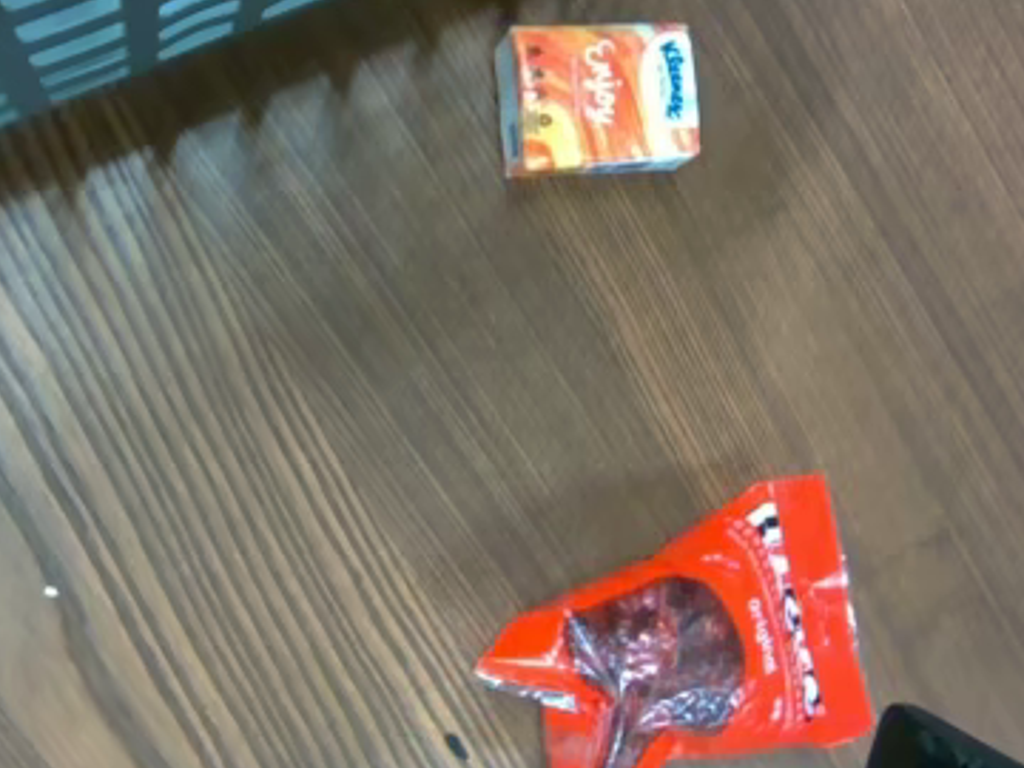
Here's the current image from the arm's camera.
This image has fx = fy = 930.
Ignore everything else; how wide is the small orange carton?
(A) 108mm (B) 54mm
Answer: (B) 54mm
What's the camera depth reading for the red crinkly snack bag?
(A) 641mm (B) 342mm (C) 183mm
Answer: (B) 342mm
